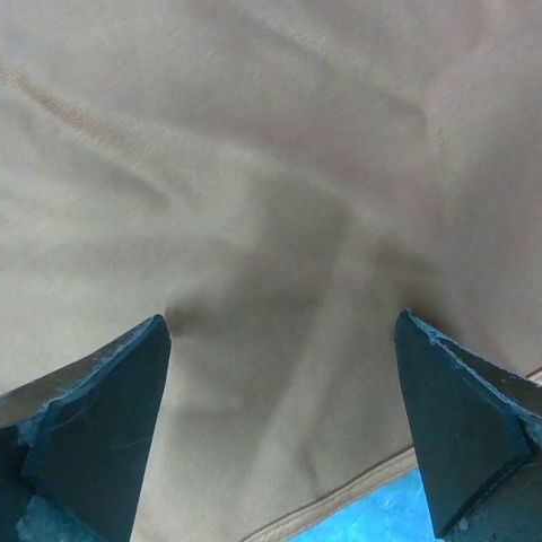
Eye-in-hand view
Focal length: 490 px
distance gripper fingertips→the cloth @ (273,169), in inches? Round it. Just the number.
2

